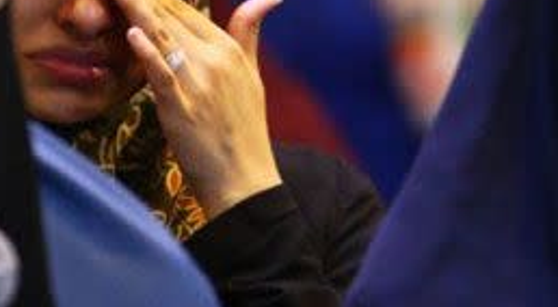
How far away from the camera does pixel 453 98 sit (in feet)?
25.3

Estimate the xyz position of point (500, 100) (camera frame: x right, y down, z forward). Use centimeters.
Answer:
(24, -6, 769)

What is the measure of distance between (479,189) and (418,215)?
0.23ft

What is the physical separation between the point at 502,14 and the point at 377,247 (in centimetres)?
31

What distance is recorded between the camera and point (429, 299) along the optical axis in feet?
24.7

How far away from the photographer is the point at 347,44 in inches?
546

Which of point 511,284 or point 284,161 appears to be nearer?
point 511,284

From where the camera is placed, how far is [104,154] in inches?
342

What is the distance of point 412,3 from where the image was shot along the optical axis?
1396cm

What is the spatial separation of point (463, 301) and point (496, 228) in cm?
10

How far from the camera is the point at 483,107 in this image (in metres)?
7.66

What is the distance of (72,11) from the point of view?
334 inches

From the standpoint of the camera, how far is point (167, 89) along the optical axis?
28.2 ft

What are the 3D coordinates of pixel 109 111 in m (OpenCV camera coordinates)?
(-0.20, -0.05, 8.68)

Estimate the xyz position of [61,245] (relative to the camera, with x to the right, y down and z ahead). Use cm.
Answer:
(-22, 9, 742)

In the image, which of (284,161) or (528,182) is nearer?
(528,182)

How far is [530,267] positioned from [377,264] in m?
0.16

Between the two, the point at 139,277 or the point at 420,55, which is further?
the point at 420,55

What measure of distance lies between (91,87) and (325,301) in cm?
38

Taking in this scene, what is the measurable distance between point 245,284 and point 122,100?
42 centimetres

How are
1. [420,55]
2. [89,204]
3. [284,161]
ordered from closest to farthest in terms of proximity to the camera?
1. [89,204]
2. [284,161]
3. [420,55]

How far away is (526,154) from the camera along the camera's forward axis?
7683 millimetres

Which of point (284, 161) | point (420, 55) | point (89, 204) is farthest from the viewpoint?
point (420, 55)
